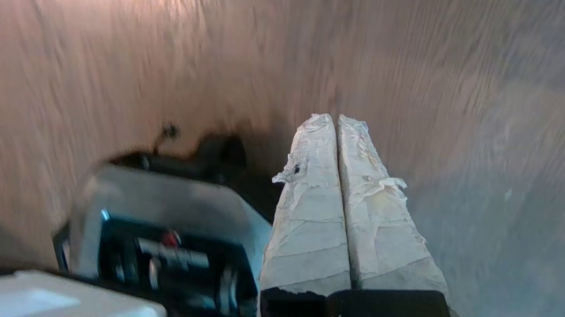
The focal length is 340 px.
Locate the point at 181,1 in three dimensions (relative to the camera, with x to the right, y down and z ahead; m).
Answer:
(-0.210, -0.328, 0.719)

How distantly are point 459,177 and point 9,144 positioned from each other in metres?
1.189

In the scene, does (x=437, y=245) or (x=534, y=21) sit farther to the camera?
(x=437, y=245)

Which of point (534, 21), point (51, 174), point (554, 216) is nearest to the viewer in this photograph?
point (534, 21)

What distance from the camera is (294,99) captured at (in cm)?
71.4

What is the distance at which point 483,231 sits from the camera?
68.3 cm

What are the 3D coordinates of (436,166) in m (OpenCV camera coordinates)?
(0.307, 0.017, 0.668)

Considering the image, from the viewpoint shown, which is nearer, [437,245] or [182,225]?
[182,225]

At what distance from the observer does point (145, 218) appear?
59.5 cm

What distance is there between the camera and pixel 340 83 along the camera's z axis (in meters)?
0.673

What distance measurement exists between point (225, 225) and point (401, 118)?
1.264 feet

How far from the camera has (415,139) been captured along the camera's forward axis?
663 mm

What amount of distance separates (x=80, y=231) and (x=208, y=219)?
0.255 metres

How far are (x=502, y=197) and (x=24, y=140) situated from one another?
1209mm

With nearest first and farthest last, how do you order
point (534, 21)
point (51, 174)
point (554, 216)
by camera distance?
1. point (534, 21)
2. point (554, 216)
3. point (51, 174)

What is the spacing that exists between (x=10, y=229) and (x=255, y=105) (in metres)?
0.972

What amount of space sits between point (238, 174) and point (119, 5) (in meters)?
0.493

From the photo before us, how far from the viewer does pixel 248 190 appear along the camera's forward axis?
554 mm

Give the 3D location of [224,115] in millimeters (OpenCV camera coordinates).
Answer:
(-130, -98, 779)

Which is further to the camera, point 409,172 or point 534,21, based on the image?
point 409,172

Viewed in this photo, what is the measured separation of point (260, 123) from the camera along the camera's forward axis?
29.84 inches

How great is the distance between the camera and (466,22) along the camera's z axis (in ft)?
1.867

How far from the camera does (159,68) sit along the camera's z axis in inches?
31.13
